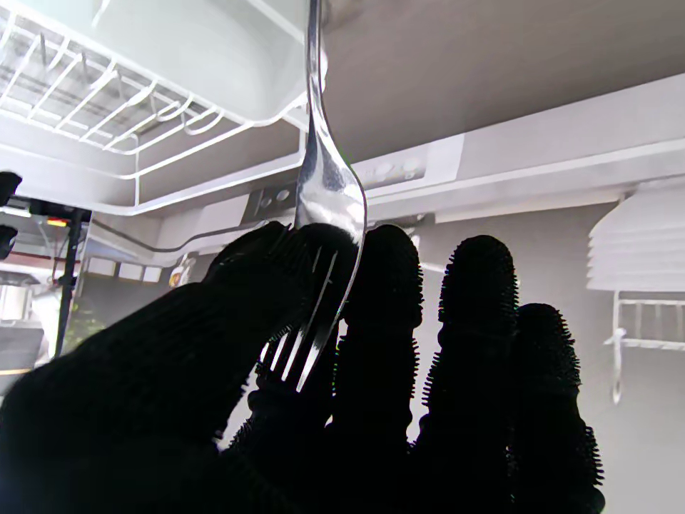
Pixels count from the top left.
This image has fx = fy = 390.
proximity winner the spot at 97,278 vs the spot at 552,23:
the spot at 552,23
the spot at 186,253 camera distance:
32.0 in
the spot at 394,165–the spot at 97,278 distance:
32.8 in
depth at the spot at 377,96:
14.8 in
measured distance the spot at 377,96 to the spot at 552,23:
6.1 in
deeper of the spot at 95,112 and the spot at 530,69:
the spot at 95,112
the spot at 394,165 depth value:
18.6 in
